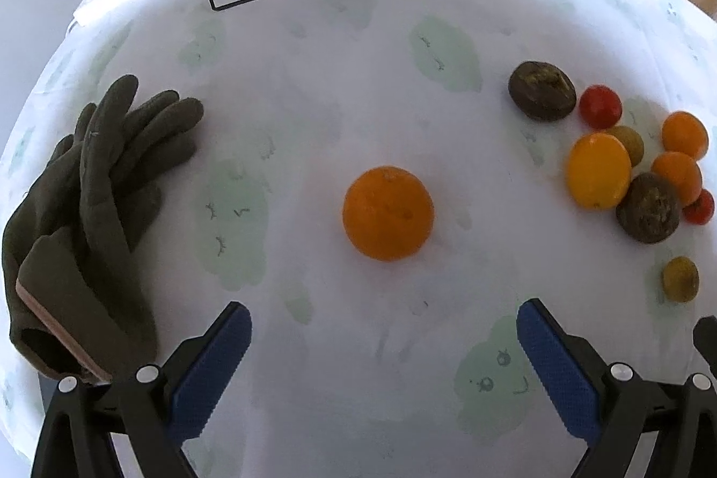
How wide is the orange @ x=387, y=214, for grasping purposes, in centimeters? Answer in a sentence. The real width of the orange @ x=387, y=214 is roughly 3.7 centimetres.
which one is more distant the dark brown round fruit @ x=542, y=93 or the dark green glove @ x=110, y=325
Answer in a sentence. Of the dark brown round fruit @ x=542, y=93 and the dark green glove @ x=110, y=325, the more distant from the viewpoint is the dark brown round fruit.
